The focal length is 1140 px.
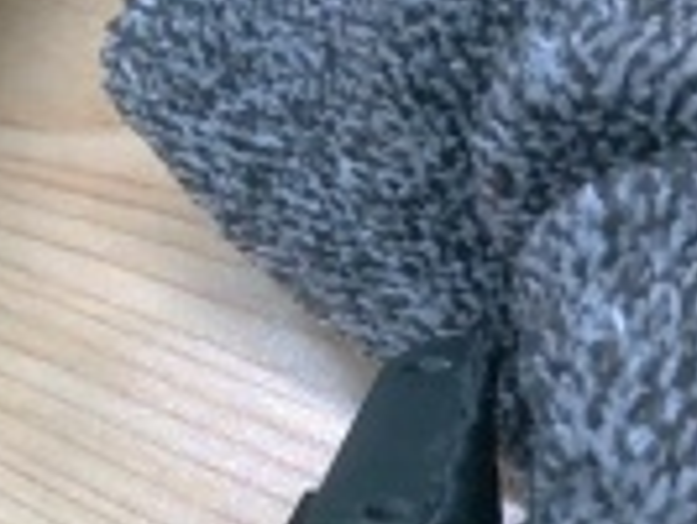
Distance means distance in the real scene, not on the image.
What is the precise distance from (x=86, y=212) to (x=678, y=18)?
10.4 cm

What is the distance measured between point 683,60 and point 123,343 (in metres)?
0.093

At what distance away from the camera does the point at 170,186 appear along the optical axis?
0.553 ft

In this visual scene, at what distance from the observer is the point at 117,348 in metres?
0.157

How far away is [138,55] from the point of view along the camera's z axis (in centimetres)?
12.0

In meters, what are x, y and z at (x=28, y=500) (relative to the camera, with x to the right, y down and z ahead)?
(-0.038, 0.030, 0.151)

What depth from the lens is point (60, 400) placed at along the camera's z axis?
0.514 ft

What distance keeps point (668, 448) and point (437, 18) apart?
1.77 inches

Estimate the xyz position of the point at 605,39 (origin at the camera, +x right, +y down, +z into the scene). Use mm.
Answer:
(20, -18, 89)

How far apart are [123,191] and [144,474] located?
0.144ft

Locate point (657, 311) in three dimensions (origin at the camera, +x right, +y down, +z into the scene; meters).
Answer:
(0.022, 0.003, 0.078)

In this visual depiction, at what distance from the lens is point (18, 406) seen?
159mm

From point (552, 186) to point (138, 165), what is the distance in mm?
94

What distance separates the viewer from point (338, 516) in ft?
0.232

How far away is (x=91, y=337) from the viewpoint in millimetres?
160

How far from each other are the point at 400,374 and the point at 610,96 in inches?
1.09

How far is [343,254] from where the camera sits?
108 mm

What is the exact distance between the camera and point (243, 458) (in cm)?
14.2
